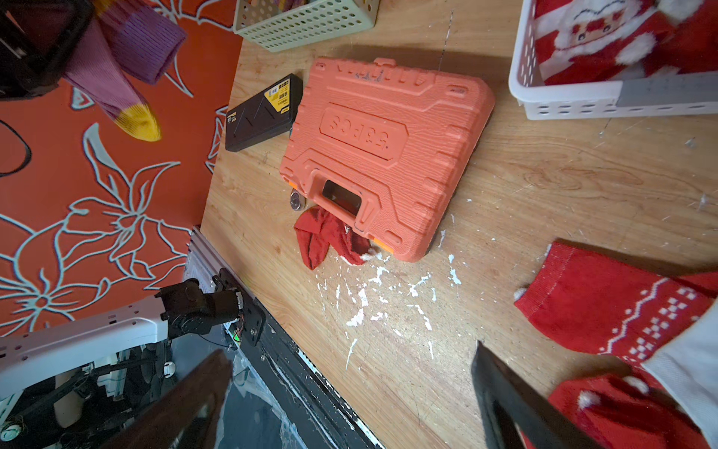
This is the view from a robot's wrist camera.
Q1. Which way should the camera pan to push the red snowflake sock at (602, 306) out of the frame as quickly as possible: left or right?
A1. left

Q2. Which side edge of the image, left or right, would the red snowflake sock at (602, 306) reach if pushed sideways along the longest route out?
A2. left

